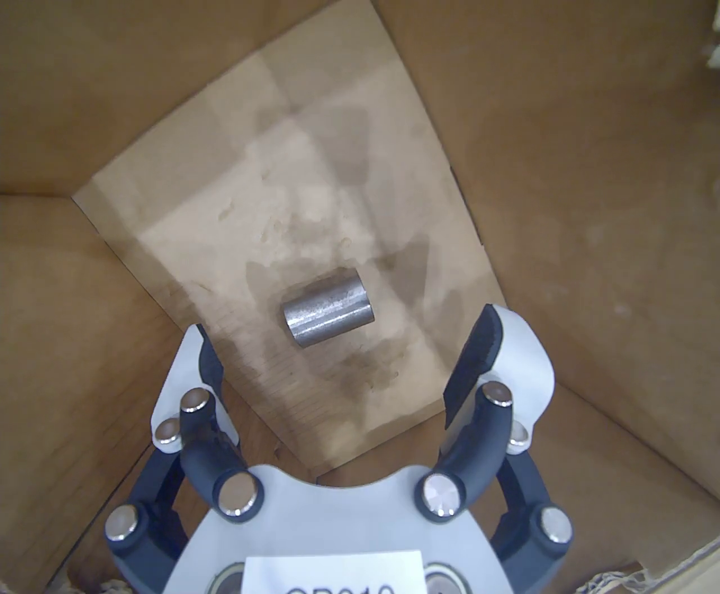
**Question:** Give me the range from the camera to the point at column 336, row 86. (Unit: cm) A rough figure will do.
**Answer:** The depth is 16 cm.

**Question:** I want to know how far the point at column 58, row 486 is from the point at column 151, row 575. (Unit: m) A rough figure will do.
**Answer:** It's about 0.07 m.

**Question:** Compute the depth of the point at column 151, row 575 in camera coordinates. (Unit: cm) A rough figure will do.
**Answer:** Depth: 6 cm.

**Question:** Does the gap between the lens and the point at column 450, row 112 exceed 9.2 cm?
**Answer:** Yes.

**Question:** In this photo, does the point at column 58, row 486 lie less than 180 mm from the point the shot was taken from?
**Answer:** Yes.

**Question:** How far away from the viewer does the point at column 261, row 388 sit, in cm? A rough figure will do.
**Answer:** 21 cm from the camera.

